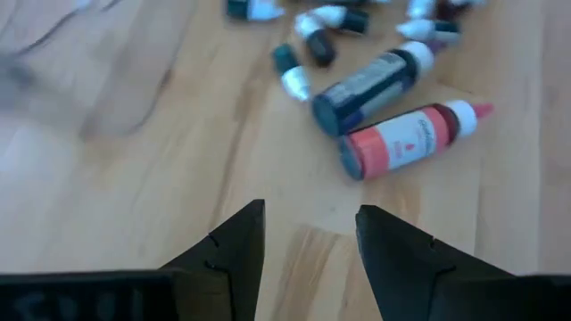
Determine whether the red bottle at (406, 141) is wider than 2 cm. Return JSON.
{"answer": true}
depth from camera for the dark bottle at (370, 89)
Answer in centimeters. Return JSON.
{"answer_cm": 20.0}
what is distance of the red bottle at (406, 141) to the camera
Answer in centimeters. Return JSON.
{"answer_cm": 19.3}
